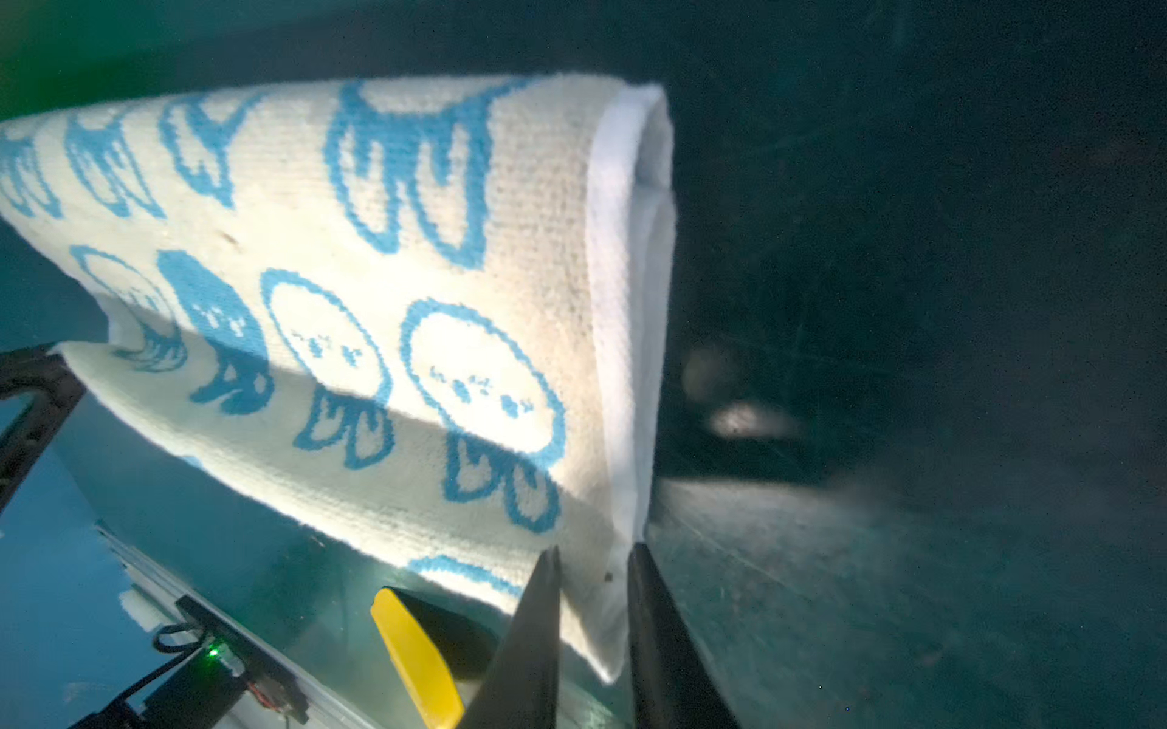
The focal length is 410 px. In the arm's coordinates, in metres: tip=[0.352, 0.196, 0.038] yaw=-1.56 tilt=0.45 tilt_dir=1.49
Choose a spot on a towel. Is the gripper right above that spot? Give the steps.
Towel: at (371, 264)
Where the gripper would land: (581, 573)
Gap right in the image ≈ -0.049 m
Gap up in the image ≈ 0.063 m
Image right, in the arm's axes = (cos(yaw), sin(yaw)) = (cos(-1.56), sin(-1.56)) = (0.011, -1.000)
Image up, in the arm's axes = (-sin(yaw), cos(yaw)) = (1.000, 0.011)
Move = gap right × image right + gap up × image up = -0.049 × (0.011, -1.000) + 0.063 × (1.000, 0.011) = (0.062, 0.050) m
New position = tip + move = (0.352, 0.196) + (0.062, 0.050) = (0.414, 0.246) m
Length of the move = √(0.062² + 0.050²) = 0.080 m
Lined up (within 0.02 m)? 0.080 ≥ 0.02, so no
